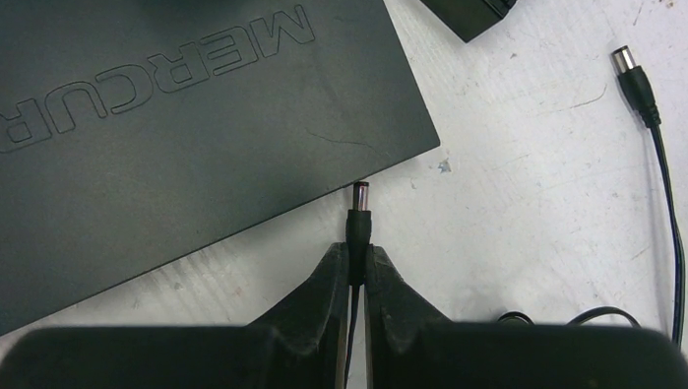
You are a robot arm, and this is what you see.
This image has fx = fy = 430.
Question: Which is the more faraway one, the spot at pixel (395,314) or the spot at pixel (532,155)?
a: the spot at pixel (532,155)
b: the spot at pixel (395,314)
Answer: a: the spot at pixel (532,155)

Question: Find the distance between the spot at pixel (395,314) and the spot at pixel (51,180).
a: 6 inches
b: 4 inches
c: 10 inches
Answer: b: 4 inches

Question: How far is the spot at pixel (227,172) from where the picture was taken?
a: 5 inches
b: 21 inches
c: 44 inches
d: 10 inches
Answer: a: 5 inches

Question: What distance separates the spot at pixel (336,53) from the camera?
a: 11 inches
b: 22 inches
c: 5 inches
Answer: c: 5 inches

